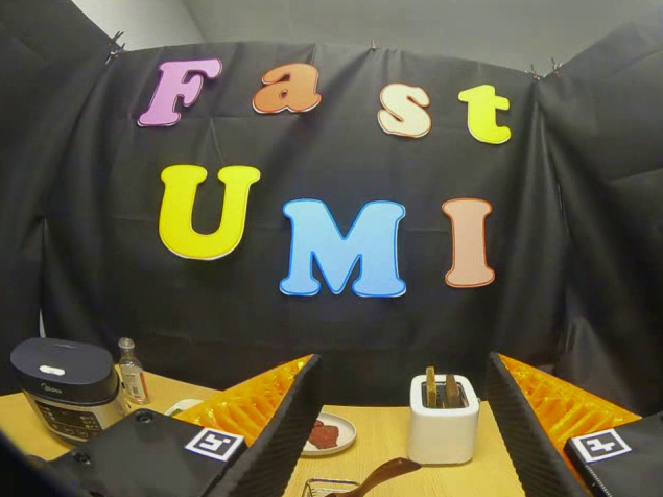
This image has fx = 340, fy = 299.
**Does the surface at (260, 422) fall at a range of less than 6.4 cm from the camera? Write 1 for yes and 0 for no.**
0

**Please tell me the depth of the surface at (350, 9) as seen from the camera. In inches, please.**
84.6 in.

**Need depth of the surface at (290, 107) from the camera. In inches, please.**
Close to 41.2 in.

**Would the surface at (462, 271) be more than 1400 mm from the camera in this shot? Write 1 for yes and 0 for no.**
0

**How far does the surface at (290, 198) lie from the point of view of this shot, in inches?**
39.3 in, roughly.

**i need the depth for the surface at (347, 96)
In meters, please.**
Approximately 1.064 m.

